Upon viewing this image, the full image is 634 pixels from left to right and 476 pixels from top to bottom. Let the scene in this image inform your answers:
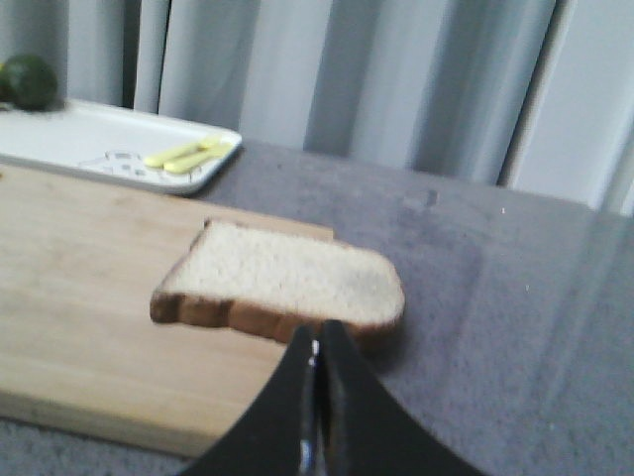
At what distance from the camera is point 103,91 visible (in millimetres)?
733

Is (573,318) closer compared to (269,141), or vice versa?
(573,318)

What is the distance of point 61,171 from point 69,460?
332mm

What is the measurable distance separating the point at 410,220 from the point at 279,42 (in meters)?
0.352

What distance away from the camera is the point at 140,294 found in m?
0.279

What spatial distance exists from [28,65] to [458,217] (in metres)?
0.567

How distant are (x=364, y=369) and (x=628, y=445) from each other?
0.245m

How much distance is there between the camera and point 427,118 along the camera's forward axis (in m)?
0.727

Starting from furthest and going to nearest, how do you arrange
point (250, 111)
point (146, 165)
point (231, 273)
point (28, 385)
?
1. point (250, 111)
2. point (146, 165)
3. point (231, 273)
4. point (28, 385)

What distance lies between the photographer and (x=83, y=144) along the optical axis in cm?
56.2

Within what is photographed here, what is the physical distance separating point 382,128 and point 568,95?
254 mm

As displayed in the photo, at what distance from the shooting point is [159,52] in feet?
2.328

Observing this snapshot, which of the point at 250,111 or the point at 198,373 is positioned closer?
the point at 198,373

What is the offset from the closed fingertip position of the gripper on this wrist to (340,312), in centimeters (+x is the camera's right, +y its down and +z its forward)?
(1.1, 1.5, 14.9)

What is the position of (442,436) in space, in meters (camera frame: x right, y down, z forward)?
(0.063, 0.102, 0.240)

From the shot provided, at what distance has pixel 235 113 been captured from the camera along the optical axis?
77.1cm

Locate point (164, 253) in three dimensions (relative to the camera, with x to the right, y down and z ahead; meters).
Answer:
(-0.100, 0.018, 0.328)

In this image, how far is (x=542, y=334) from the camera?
1.144ft

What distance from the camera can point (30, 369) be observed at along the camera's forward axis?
0.699 feet

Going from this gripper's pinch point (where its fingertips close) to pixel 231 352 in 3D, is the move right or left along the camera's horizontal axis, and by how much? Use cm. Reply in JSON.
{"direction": "left", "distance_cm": 4.5}

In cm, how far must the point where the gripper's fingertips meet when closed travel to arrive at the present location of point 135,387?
13.2

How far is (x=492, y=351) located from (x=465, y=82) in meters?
0.512

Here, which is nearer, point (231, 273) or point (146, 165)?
point (231, 273)

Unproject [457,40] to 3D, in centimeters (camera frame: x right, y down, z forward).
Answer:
(20.2, -26.2, 69.1)

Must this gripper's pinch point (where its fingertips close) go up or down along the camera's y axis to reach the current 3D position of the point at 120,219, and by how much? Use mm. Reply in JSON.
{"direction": "up", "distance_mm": 37}

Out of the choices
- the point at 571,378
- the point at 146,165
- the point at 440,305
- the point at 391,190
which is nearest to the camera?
the point at 571,378

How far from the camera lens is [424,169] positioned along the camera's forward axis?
761mm
